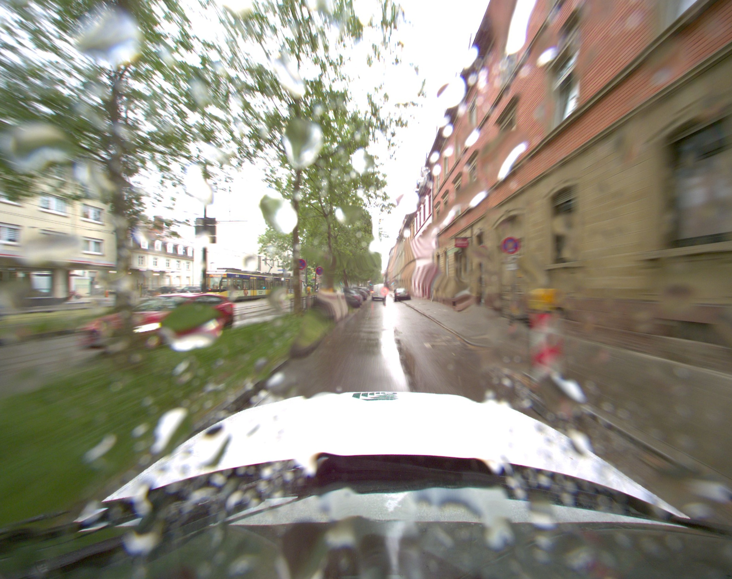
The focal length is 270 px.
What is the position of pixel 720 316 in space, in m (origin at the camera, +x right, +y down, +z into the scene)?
(5.05, 0.41, 3.96)

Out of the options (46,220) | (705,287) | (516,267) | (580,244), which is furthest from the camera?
(46,220)

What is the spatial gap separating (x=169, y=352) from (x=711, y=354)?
838cm

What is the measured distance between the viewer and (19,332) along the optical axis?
828 centimetres

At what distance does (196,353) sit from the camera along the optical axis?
4.78m

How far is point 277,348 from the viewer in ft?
19.5

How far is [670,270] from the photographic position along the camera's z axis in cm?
469

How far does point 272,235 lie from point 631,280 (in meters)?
37.4

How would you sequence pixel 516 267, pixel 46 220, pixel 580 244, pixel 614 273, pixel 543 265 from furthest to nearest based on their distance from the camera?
1. pixel 46 220
2. pixel 516 267
3. pixel 543 265
4. pixel 580 244
5. pixel 614 273

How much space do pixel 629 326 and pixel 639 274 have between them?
3.32ft

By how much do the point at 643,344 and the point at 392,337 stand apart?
18.2 ft

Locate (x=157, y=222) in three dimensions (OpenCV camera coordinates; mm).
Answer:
(-10514, -3156, 13466)

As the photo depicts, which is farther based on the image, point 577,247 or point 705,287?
point 577,247

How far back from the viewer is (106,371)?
3709mm

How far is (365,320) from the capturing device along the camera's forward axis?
1307 cm

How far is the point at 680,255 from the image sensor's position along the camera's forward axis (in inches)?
178

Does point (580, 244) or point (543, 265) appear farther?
point (543, 265)

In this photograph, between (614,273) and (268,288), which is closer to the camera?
(614,273)

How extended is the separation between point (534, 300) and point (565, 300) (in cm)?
143

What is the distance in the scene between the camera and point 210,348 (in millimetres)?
5362

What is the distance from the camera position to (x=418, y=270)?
1315 inches

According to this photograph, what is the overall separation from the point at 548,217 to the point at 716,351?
5078mm

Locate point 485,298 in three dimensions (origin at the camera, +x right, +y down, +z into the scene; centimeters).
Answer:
(524, 50, 1257)
